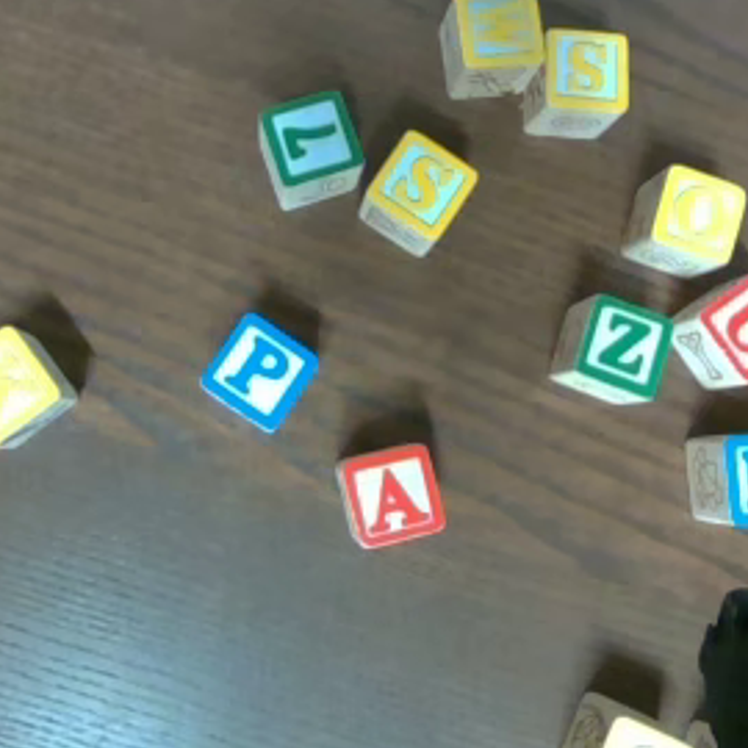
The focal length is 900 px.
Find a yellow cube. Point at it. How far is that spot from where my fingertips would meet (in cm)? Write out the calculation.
Where the fingertips would meet: pixel (316, 643), depth ≈ 9.5 cm
Yellow cube: pixel (419, 189), depth ≈ 31.4 cm
Ahead = object depth - fingertip depth = 31.4 - 9.5 = 21.9 cm
Right of the fingertips ≈ 3.4 cm
Down from the fingertips ≈ -8.1 cm
Straight-line distance = √(ahead² + right² + down²) = √(21.9² + 3.4² + (-8.1)²) = 23.6 cm
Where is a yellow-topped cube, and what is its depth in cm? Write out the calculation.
Pixel: (685, 203)
Edge pixels: (635, 206), (735, 239)
Span in the image = √((735 - 635)² + (239 - 206)²) = 105 px
Physical span ≈ 3.6 cm
Depth = focal length · physical span / span in the image = 900 · 3.6 / 105 = 30.9 cm
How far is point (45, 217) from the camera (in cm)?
33.5
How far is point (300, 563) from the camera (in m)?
0.324
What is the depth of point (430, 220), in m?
0.313
